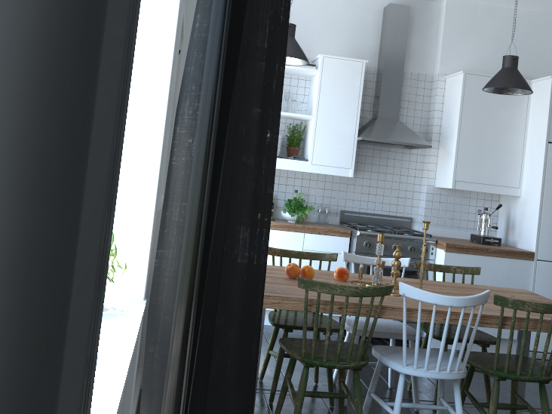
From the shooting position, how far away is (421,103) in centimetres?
627

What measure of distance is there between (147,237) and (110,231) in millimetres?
1613

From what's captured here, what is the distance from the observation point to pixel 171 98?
9.08 feet

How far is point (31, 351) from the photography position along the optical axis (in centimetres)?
58

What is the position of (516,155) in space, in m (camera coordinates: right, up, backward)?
(2.13, 0.46, -5.88)

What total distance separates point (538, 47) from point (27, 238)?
653 centimetres

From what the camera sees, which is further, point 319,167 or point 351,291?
point 319,167

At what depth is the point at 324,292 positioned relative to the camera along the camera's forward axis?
10.1 feet

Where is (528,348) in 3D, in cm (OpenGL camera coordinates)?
(154, -85, -415)

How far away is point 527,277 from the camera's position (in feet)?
18.5

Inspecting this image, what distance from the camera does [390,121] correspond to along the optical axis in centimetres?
599

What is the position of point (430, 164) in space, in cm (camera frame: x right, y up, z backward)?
(143, 40, -617)

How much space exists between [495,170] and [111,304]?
4.38 metres

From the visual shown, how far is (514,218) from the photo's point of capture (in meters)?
5.99

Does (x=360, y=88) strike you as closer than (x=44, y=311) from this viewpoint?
No

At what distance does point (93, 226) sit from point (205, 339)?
16.3 inches

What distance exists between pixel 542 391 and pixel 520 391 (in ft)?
2.59

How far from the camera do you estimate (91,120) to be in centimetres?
75

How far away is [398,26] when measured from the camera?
5.99 metres

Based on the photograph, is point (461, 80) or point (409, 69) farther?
point (409, 69)

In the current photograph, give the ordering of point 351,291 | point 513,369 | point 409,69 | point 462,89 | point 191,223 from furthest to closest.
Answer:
point 409,69
point 462,89
point 513,369
point 351,291
point 191,223

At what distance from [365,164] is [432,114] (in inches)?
31.1

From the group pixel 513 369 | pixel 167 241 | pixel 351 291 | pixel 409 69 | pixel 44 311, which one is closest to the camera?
pixel 44 311
